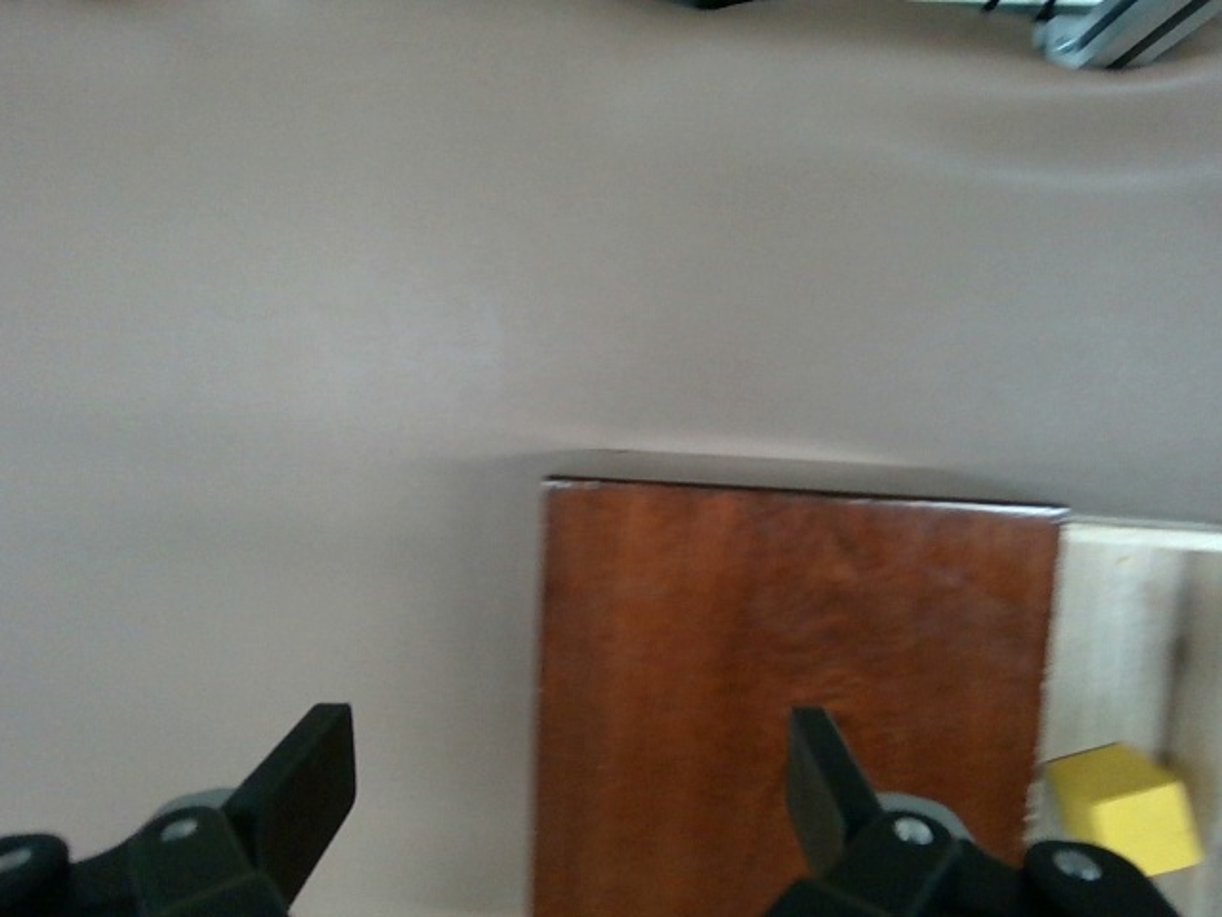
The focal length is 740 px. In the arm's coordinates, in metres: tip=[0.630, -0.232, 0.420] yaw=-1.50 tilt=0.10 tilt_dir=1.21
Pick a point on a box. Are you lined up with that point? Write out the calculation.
Box: pixel (795, 688)
Going straight down, the gripper lands at: (634, 567)
Gap right in the picture: about 0.081 m
Gap up in the picture: about -0.063 m
Picture right, in the arm's axes = (cos(yaw), sin(yaw)) = (cos(-1.50), sin(-1.50)) = (0.071, -0.997)
Picture up, in the arm's axes = (-sin(yaw), cos(yaw)) = (0.997, 0.071)
Move = gap right * picture right + gap up * picture up = 0.081 * (0.071, -0.997) + (-0.063) * (0.997, 0.071) = (-0.057, -0.085) m
Target = tip + move = (0.630, -0.232) + (-0.057, -0.085) = (0.573, -0.317) m
Distance to move = sqrt((-0.057)^2 + (-0.085)^2) = 0.102 m
Lined up (within 0.02 m)? 0.102 >= 0.02, so no
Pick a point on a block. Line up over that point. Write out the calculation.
Block: pixel (1127, 812)
Going straight down, the gripper lands at: (634, 567)
Gap right in the picture: about 0.275 m
Gap up in the picture: about -0.153 m
Picture right, in the arm's axes = (cos(yaw), sin(yaw)) = (cos(-1.50), sin(-1.50)) = (0.071, -0.997)
Picture up, in the arm's axes = (-sin(yaw), cos(yaw)) = (0.997, 0.071)
Move = gap right * picture right + gap up * picture up = 0.275 * (0.071, -0.997) + (-0.153) * (0.997, 0.071) = (-0.133, -0.285) m
Target = tip + move = (0.630, -0.232) + (-0.133, -0.285) = (0.497, -0.517) m
Distance to move = sqrt((-0.133)^2 + (-0.285)^2) = 0.315 m
Lined up before moving (within 0.02 m)? 0.315 >= 0.02, so no
